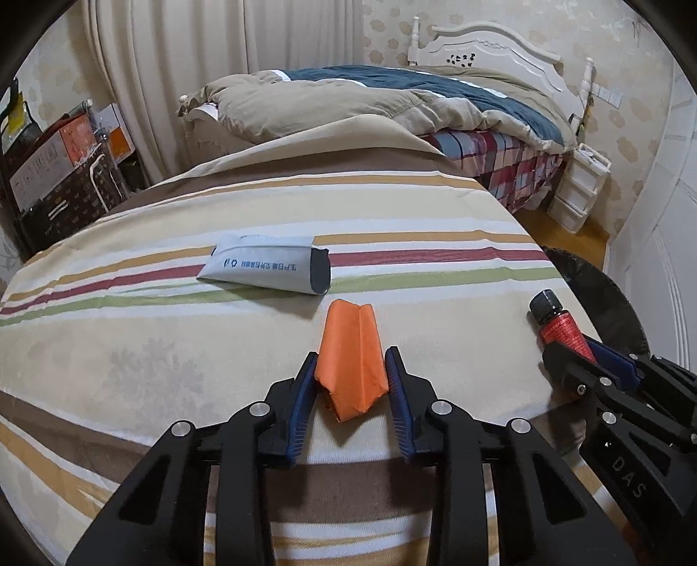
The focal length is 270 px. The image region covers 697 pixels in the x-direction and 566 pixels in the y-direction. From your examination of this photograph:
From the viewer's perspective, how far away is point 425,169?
0.836 feet

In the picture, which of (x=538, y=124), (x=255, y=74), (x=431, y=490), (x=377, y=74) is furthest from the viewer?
(x=377, y=74)

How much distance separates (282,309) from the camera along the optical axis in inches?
5.73

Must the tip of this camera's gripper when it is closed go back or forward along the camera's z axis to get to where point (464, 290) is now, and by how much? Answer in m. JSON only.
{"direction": "forward", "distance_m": 0.025}

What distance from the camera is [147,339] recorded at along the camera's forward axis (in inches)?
5.05

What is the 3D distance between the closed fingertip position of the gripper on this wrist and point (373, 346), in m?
0.03

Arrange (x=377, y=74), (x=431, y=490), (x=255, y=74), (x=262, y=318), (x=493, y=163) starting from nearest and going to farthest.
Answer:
(x=431, y=490) < (x=262, y=318) < (x=493, y=163) < (x=255, y=74) < (x=377, y=74)

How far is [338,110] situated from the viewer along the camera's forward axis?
1.022ft

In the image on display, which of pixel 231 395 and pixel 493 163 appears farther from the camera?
pixel 493 163

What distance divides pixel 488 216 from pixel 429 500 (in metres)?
0.22

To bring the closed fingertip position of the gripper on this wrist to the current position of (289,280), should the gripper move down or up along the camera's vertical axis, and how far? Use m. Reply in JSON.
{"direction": "up", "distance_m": 0.041}

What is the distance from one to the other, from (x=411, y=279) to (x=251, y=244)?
0.323ft

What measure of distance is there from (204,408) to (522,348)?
17.3 cm

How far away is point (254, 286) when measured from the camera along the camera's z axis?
156 millimetres

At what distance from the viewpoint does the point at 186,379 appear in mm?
116

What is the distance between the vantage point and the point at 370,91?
0.34 metres

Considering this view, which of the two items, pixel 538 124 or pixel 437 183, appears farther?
pixel 538 124

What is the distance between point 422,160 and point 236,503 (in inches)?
12.09

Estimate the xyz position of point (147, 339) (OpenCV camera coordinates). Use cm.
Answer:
(-12.5, 2.9, 12.9)

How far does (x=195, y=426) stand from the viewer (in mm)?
101

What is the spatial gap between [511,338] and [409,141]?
22.6cm

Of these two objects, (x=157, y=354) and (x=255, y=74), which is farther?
(x=255, y=74)

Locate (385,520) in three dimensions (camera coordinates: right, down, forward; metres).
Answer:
(0.015, 0.094, 0.079)

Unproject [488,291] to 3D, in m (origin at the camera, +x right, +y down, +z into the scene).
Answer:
(0.088, 0.000, 0.155)

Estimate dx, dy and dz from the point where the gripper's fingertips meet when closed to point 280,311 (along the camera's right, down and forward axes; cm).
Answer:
(-3.8, -2.4, 1.4)

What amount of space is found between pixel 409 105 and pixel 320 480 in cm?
45.6

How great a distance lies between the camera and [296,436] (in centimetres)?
6.9
